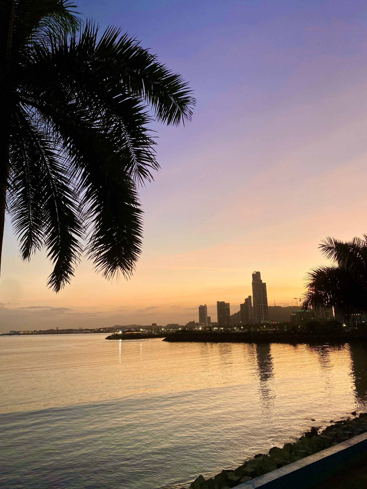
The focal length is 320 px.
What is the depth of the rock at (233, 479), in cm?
514.5
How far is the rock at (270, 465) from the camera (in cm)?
537.5
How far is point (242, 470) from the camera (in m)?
5.734
